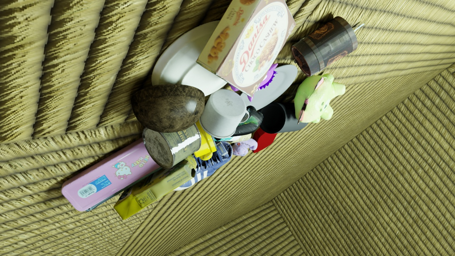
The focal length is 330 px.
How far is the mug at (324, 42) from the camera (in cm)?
69.1
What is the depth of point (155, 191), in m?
0.69
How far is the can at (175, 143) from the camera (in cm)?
62.8
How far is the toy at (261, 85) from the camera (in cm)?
65.5
